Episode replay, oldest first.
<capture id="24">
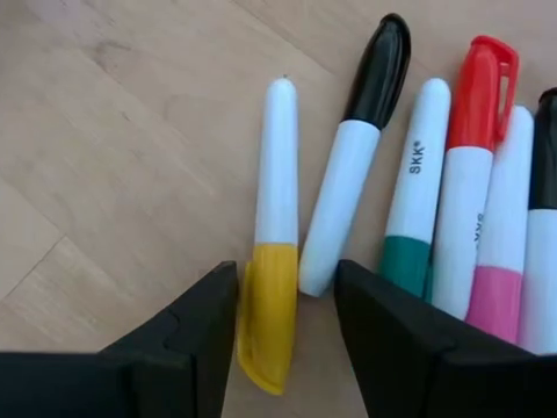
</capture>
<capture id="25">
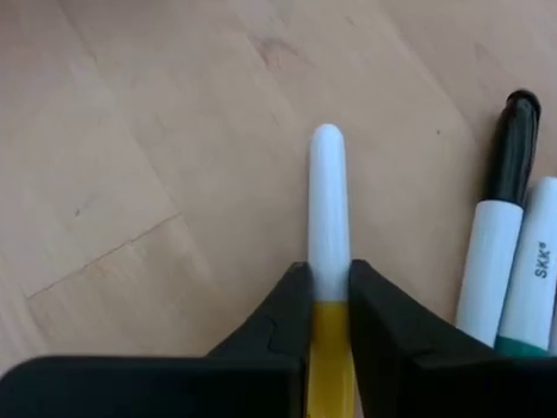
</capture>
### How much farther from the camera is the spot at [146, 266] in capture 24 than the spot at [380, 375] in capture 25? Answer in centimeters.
2.7 centimeters

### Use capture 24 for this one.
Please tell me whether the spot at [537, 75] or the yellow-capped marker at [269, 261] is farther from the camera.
The spot at [537, 75]

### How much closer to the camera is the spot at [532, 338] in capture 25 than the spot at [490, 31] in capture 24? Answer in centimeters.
2.8 centimeters

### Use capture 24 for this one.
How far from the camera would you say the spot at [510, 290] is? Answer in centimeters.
9.9 centimeters

